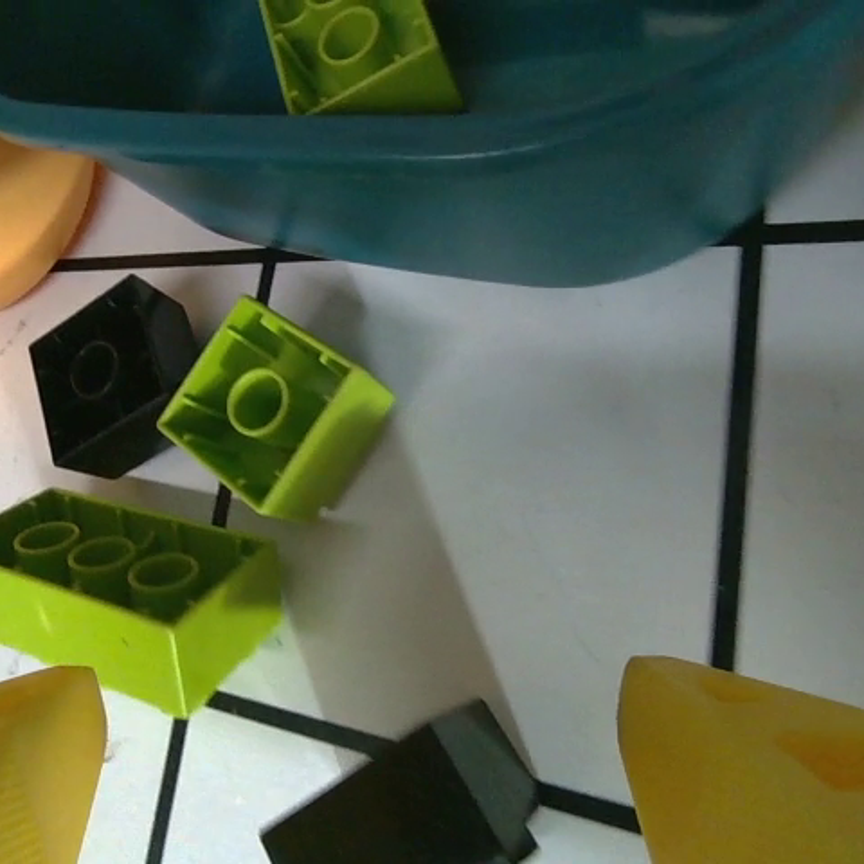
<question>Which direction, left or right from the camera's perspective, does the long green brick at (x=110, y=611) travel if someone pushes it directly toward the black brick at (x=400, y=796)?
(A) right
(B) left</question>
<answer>(A) right</answer>
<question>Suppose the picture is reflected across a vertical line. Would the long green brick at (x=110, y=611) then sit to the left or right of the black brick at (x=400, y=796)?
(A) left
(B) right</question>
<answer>(B) right</answer>
